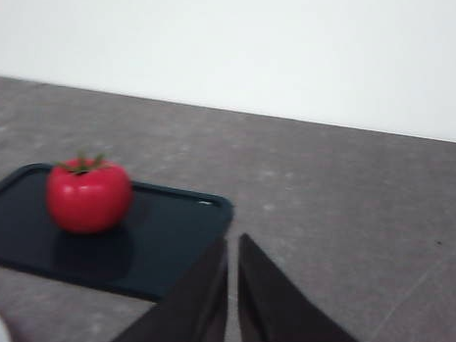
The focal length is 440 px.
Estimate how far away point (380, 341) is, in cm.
35.5
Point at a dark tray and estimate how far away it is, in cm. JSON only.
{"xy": [5, 228], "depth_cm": 44.2}
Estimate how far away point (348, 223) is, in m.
0.495
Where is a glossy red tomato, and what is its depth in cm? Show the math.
Pixel: (86, 201)
Edges: (46, 195), (131, 195)
Apparent size = 131 − 46 = 85 px
True size ≈ 7.8 cm
Depth = focal length × true size ÷ apparent size = 440 × 7.8 ÷ 85 = 40.4 cm
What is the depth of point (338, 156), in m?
0.641
